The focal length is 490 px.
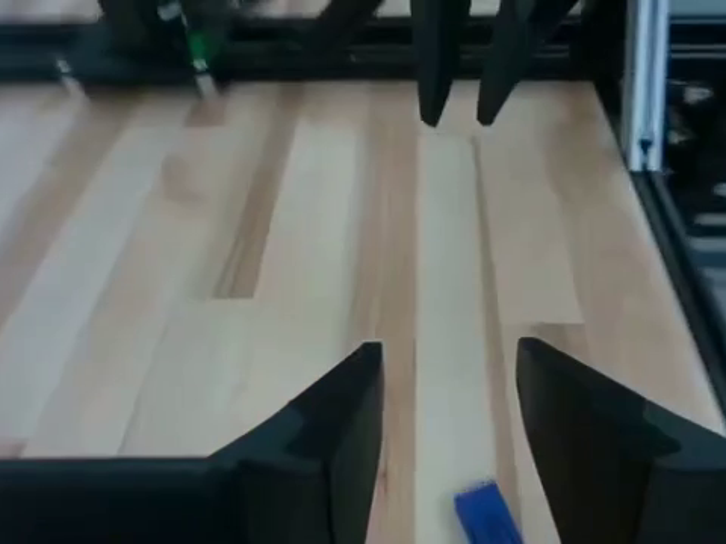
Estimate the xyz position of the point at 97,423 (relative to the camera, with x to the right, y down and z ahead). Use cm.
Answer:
(-12.4, 7.1, 23.8)

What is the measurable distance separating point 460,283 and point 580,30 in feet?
0.829

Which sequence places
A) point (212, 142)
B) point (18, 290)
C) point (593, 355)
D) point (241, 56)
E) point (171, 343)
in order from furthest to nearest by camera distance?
point (241, 56) → point (212, 142) → point (18, 290) → point (171, 343) → point (593, 355)

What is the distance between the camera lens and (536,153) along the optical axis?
32.8 centimetres

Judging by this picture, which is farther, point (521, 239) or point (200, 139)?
point (200, 139)

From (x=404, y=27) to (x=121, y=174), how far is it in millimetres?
247

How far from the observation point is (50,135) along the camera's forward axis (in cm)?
38.5

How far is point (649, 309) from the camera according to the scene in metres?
0.246

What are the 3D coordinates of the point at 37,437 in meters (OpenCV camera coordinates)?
(-0.150, 0.077, 0.237)

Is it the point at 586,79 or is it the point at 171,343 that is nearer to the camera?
the point at 171,343

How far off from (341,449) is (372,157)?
293 millimetres

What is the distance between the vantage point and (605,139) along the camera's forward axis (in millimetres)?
332

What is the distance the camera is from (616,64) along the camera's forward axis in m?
0.359

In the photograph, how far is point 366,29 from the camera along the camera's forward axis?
1.322ft

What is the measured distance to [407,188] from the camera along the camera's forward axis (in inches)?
12.50

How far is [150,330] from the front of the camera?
26.8 centimetres

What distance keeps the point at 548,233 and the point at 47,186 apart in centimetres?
33.2

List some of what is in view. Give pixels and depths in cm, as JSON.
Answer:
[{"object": "eraser", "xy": [483, 516], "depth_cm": 19.0}]
